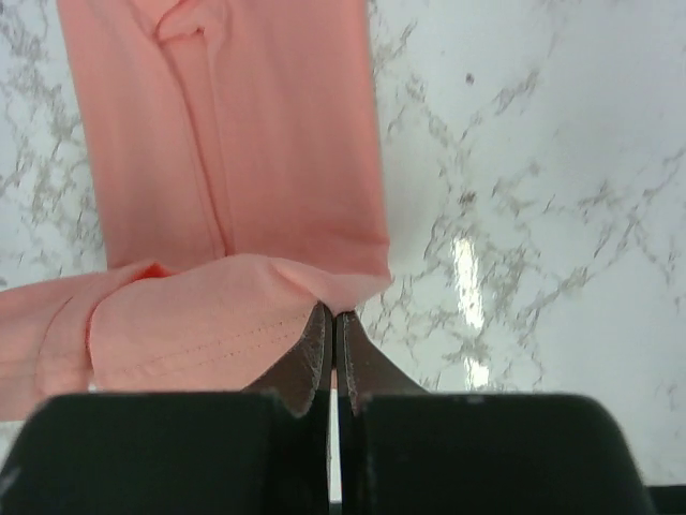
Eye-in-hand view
1. Compute the depth of the spot at (312, 224) in camera coordinates. Tell me briefly.
Roughly 12.4 inches.
2. Between the spot at (44, 353) and the spot at (399, 190), which is at greater depth? Tell me briefly.
The spot at (399, 190) is further away.
3. What's the distance from my viewpoint to the spot at (236, 27)? Tell me briefly.
Around 12.3 inches.
4. need distance the spot at (44, 353) to the spot at (421, 275)
Tell me briefly.
Approximately 9.1 inches.
5. Say the depth of the spot at (58, 172). Tell me briefly.
It's about 13.6 inches away.
